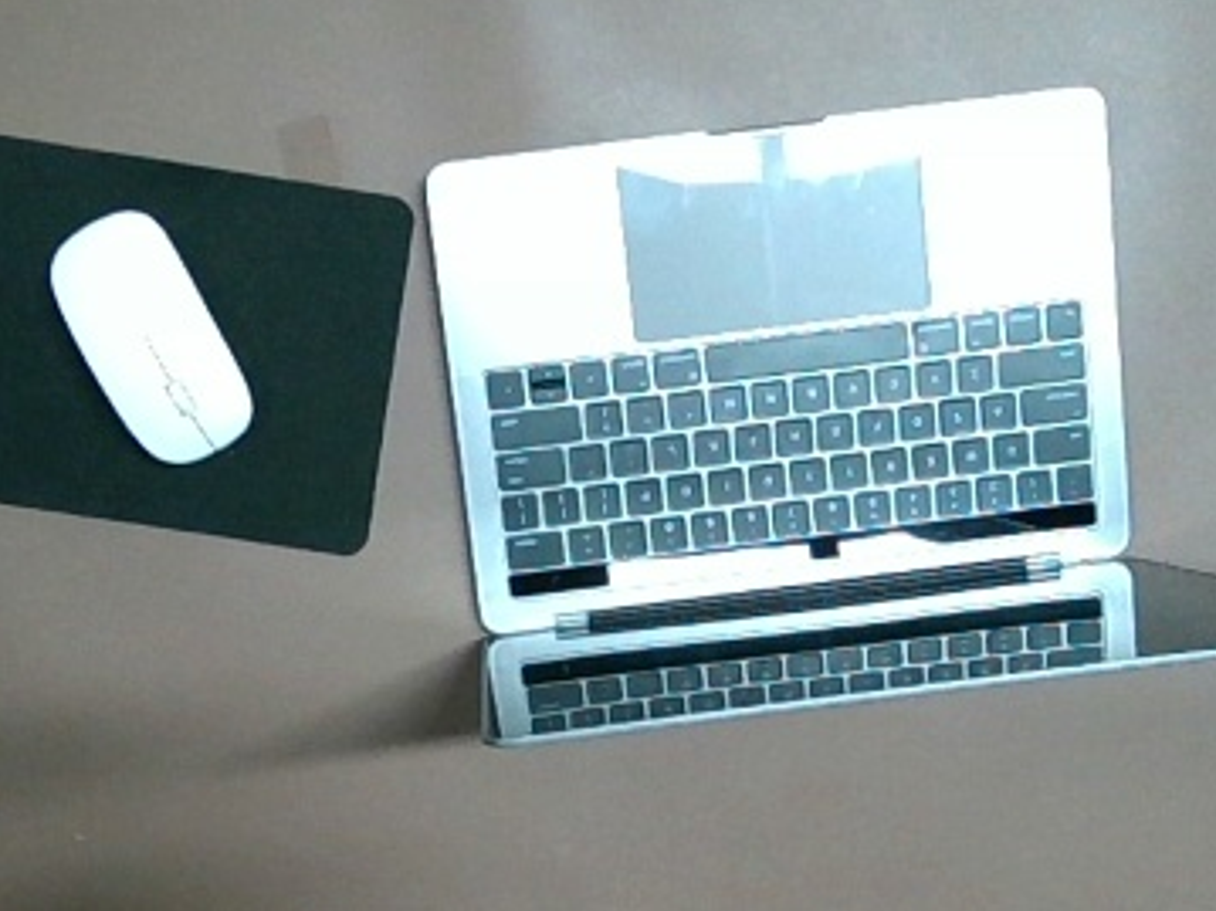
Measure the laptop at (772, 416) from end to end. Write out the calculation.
Physical size: about 30.0 cm
Opposite edges: (463, 453), (1119, 376)
Size in pixels = sqrt((1119 - 463)^2 + (453 - 376)^2) = 661 px
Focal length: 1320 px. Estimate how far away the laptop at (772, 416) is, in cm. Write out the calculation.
Depth = focal length * physical size / size in pixels = 1320 * 30.0 / 661 = 59.9 cm
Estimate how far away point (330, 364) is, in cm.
59.4
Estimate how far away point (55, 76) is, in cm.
57.6
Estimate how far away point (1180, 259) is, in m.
0.593
